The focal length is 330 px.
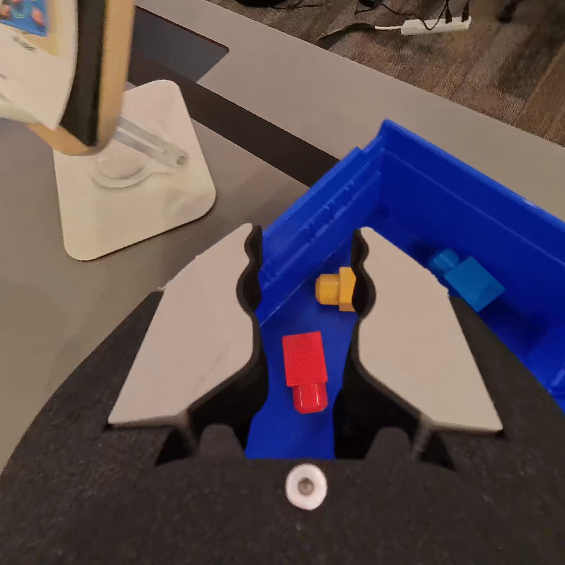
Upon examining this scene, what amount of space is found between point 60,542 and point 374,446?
0.153ft

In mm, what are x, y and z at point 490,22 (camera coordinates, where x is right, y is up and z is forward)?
(918, 1153, 1316)

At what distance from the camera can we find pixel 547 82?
3.877 feet

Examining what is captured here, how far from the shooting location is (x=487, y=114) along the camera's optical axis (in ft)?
3.866

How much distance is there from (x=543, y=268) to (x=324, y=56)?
365mm

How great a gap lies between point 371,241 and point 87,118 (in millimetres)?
157

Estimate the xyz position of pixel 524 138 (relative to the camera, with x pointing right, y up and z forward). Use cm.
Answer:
(26.2, 15.7, 33.0)

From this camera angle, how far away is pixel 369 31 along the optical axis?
4.581ft

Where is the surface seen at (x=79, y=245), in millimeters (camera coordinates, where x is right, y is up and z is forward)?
(-213, 41, 362)

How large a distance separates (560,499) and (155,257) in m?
0.351

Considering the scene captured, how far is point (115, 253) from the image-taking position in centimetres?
35.8

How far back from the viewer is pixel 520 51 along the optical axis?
1.245 meters

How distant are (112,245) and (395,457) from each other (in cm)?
36.5

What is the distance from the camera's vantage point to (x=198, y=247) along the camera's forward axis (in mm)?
346

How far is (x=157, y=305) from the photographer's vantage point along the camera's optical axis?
0.090 meters

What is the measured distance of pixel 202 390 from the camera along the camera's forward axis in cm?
6.9

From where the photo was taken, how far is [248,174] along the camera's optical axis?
0.366 metres

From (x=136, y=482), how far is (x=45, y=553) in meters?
0.012
